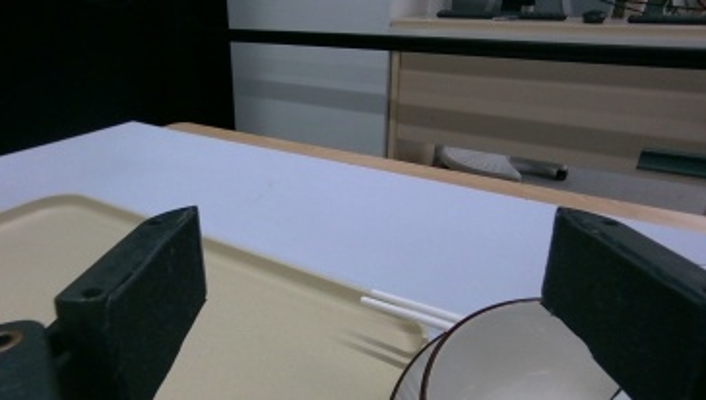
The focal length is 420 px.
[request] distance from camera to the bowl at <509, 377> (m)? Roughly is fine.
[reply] 0.16 metres
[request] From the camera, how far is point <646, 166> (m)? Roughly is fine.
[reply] 1.24 metres
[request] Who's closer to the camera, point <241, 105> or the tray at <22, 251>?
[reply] the tray at <22, 251>
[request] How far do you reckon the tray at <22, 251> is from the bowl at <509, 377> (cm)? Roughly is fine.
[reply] 35 centimetres
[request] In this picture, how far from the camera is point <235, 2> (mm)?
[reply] 1626 millimetres
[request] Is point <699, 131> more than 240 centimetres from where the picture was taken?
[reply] nope
